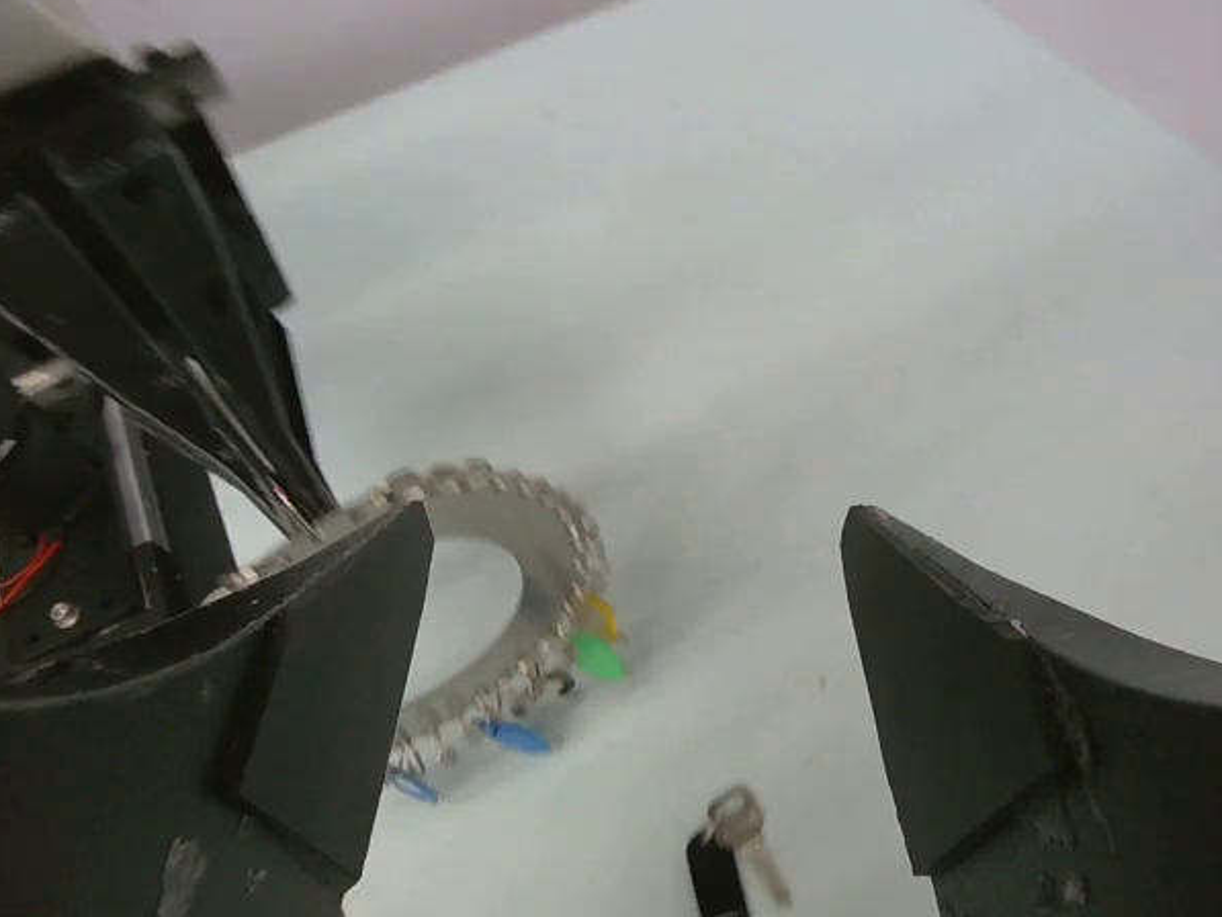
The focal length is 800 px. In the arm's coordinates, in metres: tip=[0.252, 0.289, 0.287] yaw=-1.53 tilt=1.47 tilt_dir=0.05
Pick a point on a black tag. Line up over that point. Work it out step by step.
Black tag: at (711, 864)
Spot straight below the gripper: (688, 787)
Error right in the picture ≈ 0.010 m
Error up in the picture ≈ -0.033 m
Picture right, in the arm's axes = (cos(yaw), sin(yaw)) = (cos(-1.53), sin(-1.53)) = (0.041, -0.999)
Picture up, in the arm's axes = (-sin(yaw), cos(yaw)) = (0.999, 0.041)
Move = error right * picture right + error up * picture up = 0.010 * (0.041, -0.999) + (-0.033) * (0.999, 0.041) = (-0.033, -0.011) m
Target = tip + move = (0.252, 0.289) + (-0.033, -0.011) = (0.219, 0.278) m
Distance to move = sqrt((-0.033)^2 + (-0.011)^2) = 0.035 m
Already lined up (within 0.02 m)? 0.035 >= 0.02, so no
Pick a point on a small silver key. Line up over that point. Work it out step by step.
Small silver key: at (735, 815)
Spot straight below the gripper: (688, 787)
Error right in the picture ≈ 0.021 m
Error up in the picture ≈ -0.013 m
Picture right, in the arm's axes = (cos(yaw), sin(yaw)) = (cos(-1.53), sin(-1.53)) = (0.041, -0.999)
Picture up, in the arm's axes = (-sin(yaw), cos(yaw)) = (0.999, 0.041)
Move = error right * picture right + error up * picture up = 0.021 * (0.041, -0.999) + (-0.013) * (0.999, 0.041) = (-0.012, -0.022) m
Target = tip + move = (0.252, 0.289) + (-0.012, -0.022) = (0.240, 0.267) m
Distance to move = sqrt((-0.012)^2 + (-0.022)^2) = 0.025 m
Already lined up (within 0.02 m)? 0.025 >= 0.02, so no
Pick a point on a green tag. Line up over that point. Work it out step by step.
Green tag: at (606, 670)
Spot straight below the gripper: (688, 787)
Error right in the picture ≈ -0.039 m
Error up in the picture ≈ 0.054 m
Picture right, in the arm's axes = (cos(yaw), sin(yaw)) = (cos(-1.53), sin(-1.53)) = (0.041, -0.999)
Picture up, in the arm's axes = (-sin(yaw), cos(yaw)) = (0.999, 0.041)
Move = error right * picture right + error up * picture up = -0.039 * (0.041, -0.999) + 0.054 * (0.999, 0.041) = (0.052, 0.041) m
Target = tip + move = (0.252, 0.289) + (0.052, 0.041) = (0.304, 0.330) m
Distance to move = sqrt(0.052^2 + 0.041^2) = 0.066 m
Already lined up (within 0.02 m)? 0.066 >= 0.02, so no
